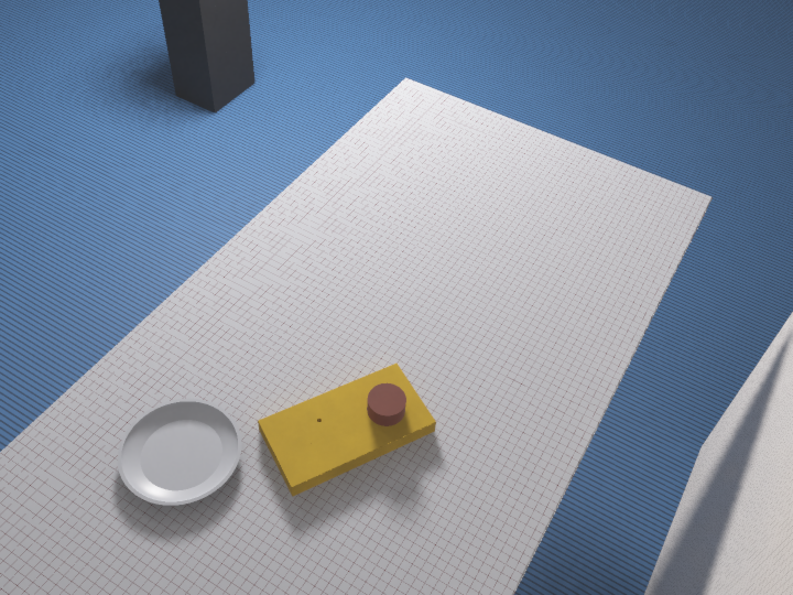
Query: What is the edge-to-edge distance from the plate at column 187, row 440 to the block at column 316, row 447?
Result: 2.6 cm
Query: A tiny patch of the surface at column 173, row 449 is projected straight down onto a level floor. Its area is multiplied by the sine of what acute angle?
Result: 90°
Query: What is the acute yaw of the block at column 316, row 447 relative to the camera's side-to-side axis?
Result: 29°
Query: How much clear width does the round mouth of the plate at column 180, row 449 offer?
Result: 14.7 cm
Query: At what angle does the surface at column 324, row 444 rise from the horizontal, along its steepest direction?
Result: 0°
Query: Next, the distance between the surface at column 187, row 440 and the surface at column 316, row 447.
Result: 17.3 cm
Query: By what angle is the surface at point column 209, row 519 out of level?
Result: 0°
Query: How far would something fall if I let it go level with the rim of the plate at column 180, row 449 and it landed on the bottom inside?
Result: 1.2 cm
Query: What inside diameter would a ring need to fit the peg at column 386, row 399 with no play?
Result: 5.2 cm
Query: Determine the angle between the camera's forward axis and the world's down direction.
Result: 41°
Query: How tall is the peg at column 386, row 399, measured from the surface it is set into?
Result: 2.5 cm
